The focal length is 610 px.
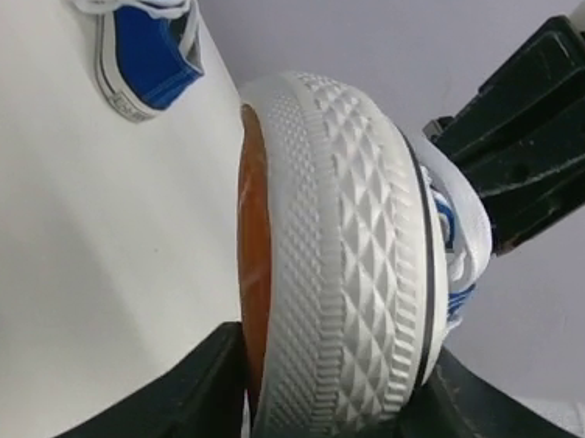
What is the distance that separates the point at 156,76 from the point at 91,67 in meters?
0.06

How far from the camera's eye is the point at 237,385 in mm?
100

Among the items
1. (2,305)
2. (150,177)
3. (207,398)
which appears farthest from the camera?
(150,177)

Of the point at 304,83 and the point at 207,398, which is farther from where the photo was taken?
the point at 304,83

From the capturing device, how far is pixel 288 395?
10.3 cm

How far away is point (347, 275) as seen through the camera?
0.329 ft

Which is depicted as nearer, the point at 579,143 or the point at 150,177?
the point at 579,143

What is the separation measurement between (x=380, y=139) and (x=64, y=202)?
0.36 meters

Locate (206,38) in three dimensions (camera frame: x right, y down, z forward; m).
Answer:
(-0.098, -0.207, 0.716)

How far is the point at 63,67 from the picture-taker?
0.48 meters

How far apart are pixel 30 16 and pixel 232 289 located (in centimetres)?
27.6

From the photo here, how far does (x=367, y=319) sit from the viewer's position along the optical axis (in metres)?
0.10

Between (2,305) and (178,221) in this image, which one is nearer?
(2,305)

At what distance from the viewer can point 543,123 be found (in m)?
0.26

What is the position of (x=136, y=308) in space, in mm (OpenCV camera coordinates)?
(-115, 66, 449)

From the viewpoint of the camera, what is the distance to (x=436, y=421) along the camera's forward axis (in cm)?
8.3

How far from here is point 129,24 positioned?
1.688ft

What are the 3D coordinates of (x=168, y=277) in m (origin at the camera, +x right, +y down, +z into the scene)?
(-0.100, 0.048, 0.495)

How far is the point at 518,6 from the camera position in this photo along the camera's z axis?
66.2 cm

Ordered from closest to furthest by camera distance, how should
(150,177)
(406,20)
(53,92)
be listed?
(53,92)
(150,177)
(406,20)

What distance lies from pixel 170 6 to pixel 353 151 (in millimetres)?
456

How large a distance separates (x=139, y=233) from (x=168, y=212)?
4.9 cm

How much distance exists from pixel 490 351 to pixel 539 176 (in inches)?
22.60
